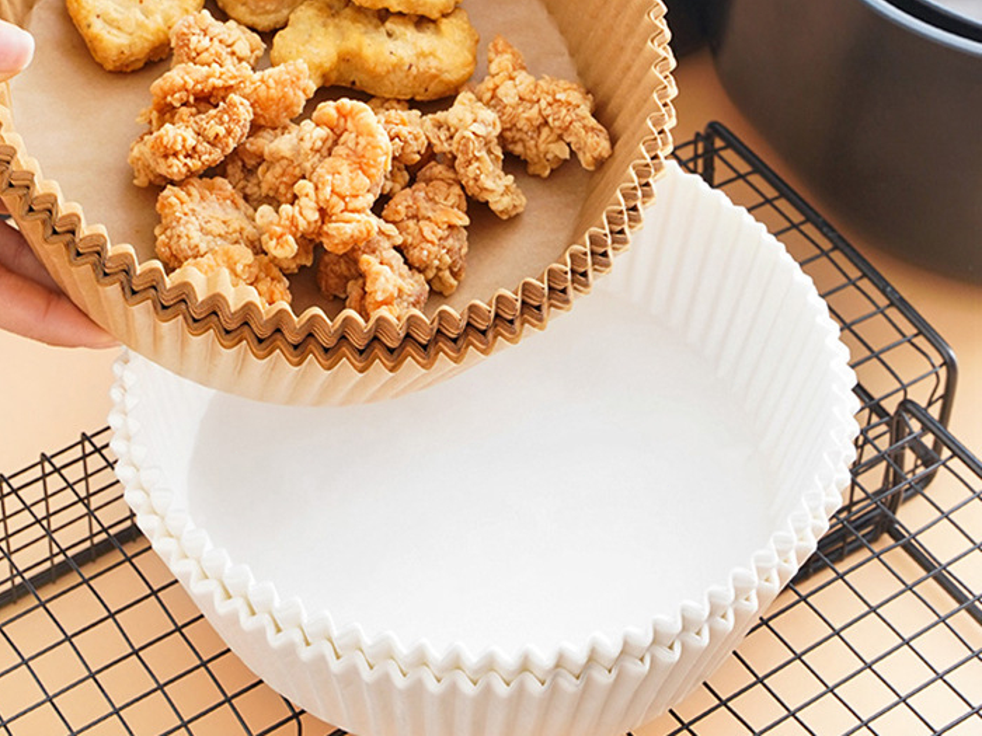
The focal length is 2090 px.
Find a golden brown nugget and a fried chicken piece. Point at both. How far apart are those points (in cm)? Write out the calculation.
Golden brown nugget: at (379, 49), depth ≈ 55.0 cm
Fried chicken piece: at (211, 115), depth ≈ 51.7 cm
Offset across the image ≈ 4.5 cm
Depth offset = 55.0 - 51.7 = 3.3 cm
Straight-line distance = sqrt(offset across the image^2 + depth offset^2) = sqrt(4.5^2 + 3.3^2) = 5.6 cm
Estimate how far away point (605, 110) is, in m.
0.540
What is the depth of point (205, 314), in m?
0.456
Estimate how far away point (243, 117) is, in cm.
51.9
